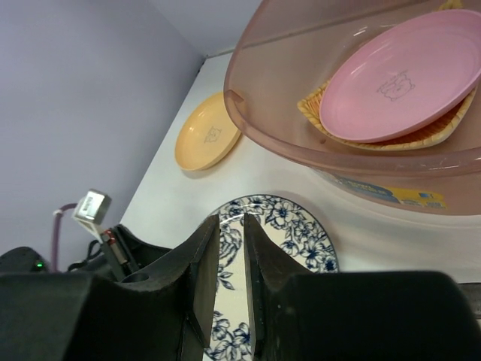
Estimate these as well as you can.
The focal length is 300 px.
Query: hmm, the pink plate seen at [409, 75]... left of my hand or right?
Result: Right!
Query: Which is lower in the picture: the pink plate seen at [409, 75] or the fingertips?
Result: In the picture, the fingertips appear lower than the pink plate seen at [409, 75].
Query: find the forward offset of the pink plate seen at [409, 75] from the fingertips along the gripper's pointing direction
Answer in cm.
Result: Around 23.4 centimeters to go.
